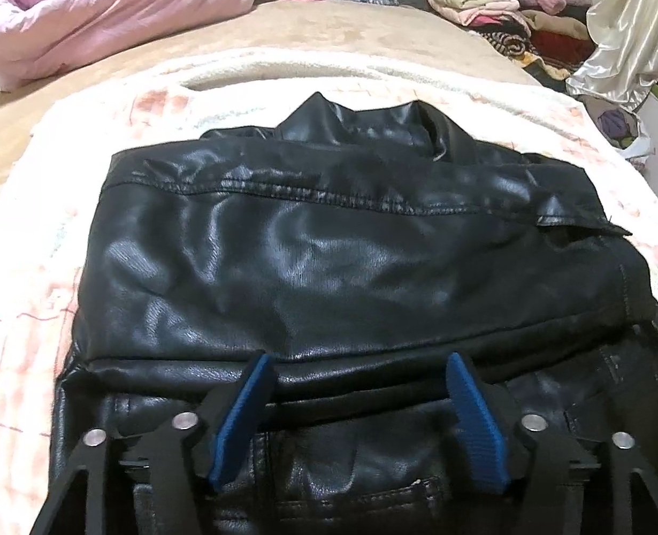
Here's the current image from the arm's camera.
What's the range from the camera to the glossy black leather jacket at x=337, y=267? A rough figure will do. 16 cm.
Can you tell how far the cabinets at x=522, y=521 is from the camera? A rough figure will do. Not visible.
